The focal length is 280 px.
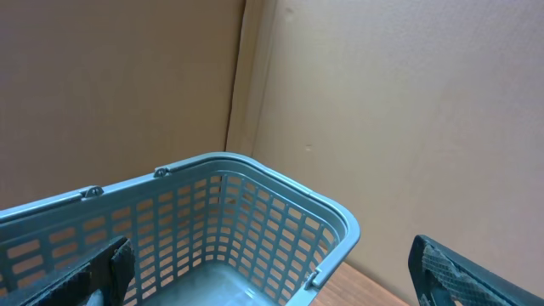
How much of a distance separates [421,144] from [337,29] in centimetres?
31.3

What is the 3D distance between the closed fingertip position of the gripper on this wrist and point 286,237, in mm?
416

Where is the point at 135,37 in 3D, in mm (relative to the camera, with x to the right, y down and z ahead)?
(-252, -213, 502)

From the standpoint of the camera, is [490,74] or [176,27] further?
[176,27]

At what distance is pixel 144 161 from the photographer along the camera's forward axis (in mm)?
610

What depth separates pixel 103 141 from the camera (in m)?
0.53

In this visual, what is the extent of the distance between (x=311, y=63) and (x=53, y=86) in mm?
522

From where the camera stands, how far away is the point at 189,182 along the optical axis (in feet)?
1.59

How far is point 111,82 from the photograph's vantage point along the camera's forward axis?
50.1 cm

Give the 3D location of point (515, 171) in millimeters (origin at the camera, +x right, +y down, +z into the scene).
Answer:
(428, 31, 480)

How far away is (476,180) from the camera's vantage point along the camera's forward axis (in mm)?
520

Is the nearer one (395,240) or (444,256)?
(444,256)

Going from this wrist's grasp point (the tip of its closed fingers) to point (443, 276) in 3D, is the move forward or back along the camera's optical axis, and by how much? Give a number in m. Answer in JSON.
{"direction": "back", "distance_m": 0.019}

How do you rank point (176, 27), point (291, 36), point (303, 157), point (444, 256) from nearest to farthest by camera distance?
point (444, 256)
point (176, 27)
point (291, 36)
point (303, 157)

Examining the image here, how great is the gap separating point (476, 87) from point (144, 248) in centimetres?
63.7

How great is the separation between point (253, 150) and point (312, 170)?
212 millimetres

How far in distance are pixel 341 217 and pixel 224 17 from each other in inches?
20.17

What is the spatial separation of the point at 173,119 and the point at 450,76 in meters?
0.57

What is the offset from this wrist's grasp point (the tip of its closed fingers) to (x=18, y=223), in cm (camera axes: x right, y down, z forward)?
(-27.7, 4.3, 20.2)

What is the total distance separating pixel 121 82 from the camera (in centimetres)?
51.3

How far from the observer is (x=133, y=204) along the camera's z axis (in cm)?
40.7

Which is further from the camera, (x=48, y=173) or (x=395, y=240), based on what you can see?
(x=395, y=240)

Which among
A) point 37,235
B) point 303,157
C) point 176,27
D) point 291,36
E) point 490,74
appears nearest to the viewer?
point 37,235

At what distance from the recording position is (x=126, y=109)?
0.54 m

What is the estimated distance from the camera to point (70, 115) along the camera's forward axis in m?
0.47

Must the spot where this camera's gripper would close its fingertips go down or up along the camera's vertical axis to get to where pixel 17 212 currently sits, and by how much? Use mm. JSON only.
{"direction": "down", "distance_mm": 31}

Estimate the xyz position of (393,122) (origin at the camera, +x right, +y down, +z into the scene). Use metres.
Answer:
(0.261, -0.067, 0.590)
